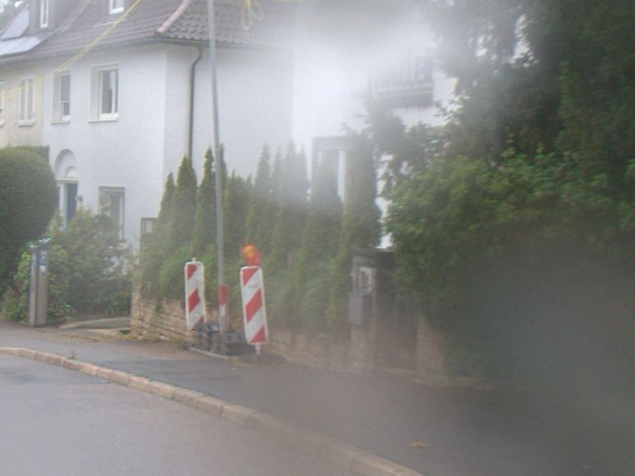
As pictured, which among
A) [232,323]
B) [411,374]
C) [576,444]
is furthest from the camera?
[232,323]

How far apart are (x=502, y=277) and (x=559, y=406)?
1377mm

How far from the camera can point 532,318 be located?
48.0ft

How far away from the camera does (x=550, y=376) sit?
14.7m

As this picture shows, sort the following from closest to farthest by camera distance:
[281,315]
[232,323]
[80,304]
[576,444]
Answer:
[576,444], [281,315], [232,323], [80,304]

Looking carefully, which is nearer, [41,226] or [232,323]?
[232,323]

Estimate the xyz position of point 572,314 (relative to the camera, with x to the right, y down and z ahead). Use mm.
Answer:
(2549, 738, 14503)

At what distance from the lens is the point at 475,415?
14.1 metres

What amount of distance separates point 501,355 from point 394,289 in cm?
218

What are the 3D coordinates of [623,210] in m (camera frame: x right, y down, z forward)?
(3.00, -0.25, 14.19)

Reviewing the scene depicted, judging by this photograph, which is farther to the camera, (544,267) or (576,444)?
(544,267)

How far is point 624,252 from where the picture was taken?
14.1 meters

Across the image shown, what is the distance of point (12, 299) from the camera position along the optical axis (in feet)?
106

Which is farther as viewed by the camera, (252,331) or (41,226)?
(41,226)

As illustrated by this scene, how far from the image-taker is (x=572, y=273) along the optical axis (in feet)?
47.2

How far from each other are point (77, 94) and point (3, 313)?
6.41 metres

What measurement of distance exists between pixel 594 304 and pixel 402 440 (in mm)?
3217

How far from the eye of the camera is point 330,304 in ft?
60.1

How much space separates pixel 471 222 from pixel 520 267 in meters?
0.67

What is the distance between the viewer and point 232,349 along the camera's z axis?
19.9 meters

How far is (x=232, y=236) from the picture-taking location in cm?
2191

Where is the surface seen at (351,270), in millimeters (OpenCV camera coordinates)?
(423, 383, 17659)

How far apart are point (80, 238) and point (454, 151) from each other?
1484cm
